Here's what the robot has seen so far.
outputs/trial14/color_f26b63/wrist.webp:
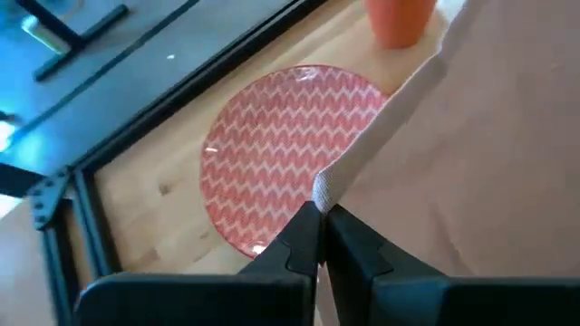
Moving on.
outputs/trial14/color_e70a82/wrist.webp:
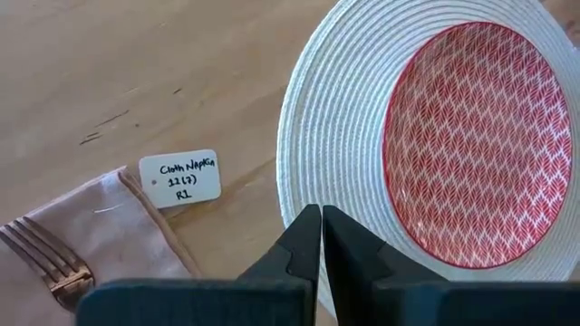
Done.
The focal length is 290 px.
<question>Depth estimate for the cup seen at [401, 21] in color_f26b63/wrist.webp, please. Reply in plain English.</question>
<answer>Estimated at 28.1 cm.</answer>
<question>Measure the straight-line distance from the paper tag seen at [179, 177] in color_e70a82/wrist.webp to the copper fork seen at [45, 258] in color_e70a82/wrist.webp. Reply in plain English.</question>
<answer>About 9.4 cm apart.</answer>
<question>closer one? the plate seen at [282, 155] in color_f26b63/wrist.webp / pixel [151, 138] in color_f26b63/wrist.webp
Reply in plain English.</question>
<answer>The plate seen at [282, 155] in color_f26b63/wrist.webp, by the look of it.</answer>
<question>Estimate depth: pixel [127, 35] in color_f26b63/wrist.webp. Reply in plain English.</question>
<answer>I'd say 174.9 cm.</answer>
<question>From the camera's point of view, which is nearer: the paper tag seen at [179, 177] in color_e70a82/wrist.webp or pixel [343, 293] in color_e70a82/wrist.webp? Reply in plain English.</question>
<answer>Pixel [343, 293] in color_e70a82/wrist.webp, it seems.</answer>
